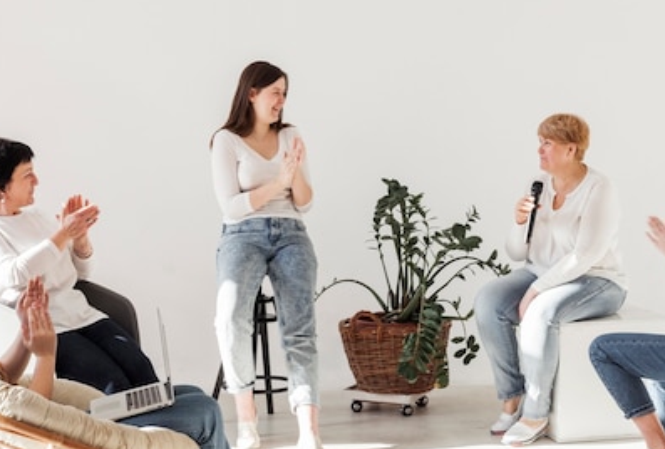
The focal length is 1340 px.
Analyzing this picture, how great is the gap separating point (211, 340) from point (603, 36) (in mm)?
2648

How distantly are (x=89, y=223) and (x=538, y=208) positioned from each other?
2.08 m

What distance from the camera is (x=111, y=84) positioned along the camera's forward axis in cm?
692

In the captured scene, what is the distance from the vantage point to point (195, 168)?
700cm

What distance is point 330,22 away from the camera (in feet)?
23.0

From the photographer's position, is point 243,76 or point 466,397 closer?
point 243,76

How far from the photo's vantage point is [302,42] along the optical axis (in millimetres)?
7016

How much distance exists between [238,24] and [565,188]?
207 centimetres

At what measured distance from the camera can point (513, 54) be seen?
7157 mm

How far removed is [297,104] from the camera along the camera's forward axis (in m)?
7.03

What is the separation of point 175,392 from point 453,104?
338cm

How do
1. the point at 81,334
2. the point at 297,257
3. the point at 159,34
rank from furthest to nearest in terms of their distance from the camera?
the point at 159,34
the point at 297,257
the point at 81,334

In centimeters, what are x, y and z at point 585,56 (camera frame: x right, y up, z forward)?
(135, 90, 721)

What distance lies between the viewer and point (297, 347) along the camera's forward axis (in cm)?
568

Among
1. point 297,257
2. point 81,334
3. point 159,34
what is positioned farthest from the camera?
point 159,34

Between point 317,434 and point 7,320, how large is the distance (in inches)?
56.7

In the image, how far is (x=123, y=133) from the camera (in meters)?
6.94

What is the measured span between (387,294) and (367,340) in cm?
69

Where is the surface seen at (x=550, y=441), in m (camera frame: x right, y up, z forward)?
(0.94, -0.93, 5.75)

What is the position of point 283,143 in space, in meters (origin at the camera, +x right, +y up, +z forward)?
(-0.21, 0.35, 5.86)

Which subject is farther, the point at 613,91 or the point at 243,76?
the point at 613,91

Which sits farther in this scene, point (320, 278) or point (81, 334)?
point (320, 278)

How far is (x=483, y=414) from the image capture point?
6337 mm
